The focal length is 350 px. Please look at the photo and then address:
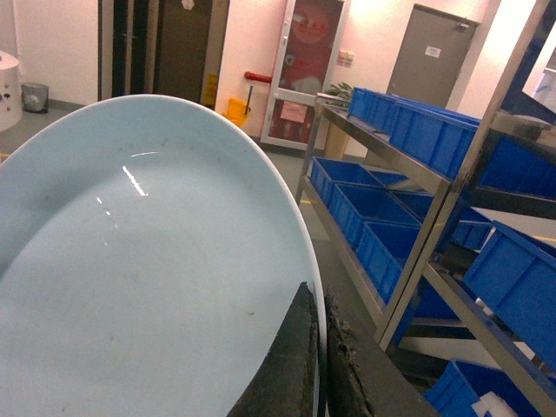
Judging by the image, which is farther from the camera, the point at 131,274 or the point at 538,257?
the point at 538,257

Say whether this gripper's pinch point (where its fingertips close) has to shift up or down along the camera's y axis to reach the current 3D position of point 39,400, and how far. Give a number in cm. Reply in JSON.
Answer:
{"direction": "down", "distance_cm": 4.3}

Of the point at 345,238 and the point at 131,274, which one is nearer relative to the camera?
the point at 131,274

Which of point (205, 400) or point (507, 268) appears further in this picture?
point (507, 268)

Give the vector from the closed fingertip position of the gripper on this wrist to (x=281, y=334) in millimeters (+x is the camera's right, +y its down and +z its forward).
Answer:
(-9, 3, -25)

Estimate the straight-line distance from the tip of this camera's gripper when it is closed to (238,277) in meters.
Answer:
0.030

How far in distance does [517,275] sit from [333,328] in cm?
85.8

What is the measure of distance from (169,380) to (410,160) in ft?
3.752

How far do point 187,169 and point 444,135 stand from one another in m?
1.080

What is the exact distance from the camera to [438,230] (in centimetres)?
93.6

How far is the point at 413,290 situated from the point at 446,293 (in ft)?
0.436

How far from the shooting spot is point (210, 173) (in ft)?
0.433

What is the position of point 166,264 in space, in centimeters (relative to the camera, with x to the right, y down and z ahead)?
(-4.4, 1.8, 13.0)

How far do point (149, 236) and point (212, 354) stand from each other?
5.2 centimetres

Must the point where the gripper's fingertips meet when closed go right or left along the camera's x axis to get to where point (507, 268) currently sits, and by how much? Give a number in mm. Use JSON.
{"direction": "right", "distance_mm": 504}

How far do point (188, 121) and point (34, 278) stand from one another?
0.094 meters

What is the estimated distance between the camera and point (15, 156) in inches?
5.47

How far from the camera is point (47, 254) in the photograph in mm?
146

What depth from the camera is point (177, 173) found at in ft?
0.456

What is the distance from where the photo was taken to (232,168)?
4.81 inches

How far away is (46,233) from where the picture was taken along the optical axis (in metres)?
0.150

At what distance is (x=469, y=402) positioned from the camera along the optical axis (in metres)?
0.904

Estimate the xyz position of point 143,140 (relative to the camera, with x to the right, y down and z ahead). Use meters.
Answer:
(-0.056, -0.030, 0.139)

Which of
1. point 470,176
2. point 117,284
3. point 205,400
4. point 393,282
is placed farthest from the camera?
point 393,282

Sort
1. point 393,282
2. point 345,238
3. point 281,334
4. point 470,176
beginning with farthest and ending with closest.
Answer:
point 345,238
point 393,282
point 470,176
point 281,334

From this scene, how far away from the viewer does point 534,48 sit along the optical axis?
761mm

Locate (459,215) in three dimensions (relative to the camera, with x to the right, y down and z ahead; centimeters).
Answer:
(45.8, -0.2, 90.6)
